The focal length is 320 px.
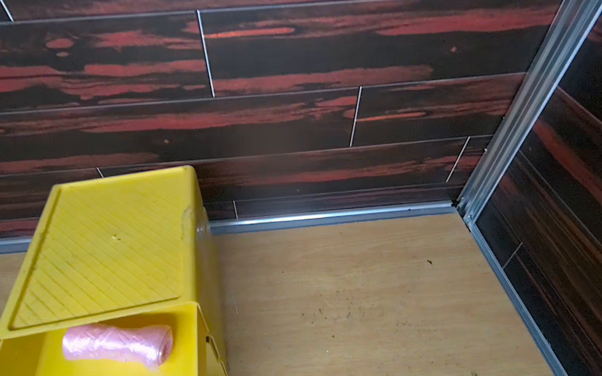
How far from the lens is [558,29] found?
50.4 cm

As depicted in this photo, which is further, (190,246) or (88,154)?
(88,154)

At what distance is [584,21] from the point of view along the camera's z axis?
1.594 feet

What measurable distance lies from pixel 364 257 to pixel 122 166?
47.0 centimetres

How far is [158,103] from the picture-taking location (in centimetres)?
48.6

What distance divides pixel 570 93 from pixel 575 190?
13.3 cm

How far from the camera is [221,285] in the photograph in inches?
22.11

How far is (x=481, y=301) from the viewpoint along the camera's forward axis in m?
0.561

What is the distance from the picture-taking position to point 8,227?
23.91 inches

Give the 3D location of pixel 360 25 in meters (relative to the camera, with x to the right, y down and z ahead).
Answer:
(0.078, -0.203, 0.464)

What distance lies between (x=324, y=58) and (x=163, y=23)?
22.2 centimetres

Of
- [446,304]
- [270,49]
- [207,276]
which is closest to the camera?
[207,276]

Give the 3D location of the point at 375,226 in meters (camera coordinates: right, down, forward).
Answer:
(0.151, 0.077, 0.670)

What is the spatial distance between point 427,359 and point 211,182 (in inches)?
18.16

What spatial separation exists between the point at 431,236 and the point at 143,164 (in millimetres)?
564

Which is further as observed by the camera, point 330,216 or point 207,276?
point 330,216

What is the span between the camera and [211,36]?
1.439 ft

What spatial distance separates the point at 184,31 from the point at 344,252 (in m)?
0.434

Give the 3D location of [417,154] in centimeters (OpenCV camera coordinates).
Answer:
(21.9, -5.6, 63.9)

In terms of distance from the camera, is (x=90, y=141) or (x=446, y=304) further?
(x=446, y=304)

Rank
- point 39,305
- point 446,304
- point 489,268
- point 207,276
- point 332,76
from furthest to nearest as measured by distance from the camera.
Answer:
point 489,268 → point 446,304 → point 332,76 → point 207,276 → point 39,305

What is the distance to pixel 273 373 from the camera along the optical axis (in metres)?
0.459

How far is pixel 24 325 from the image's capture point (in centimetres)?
27.5
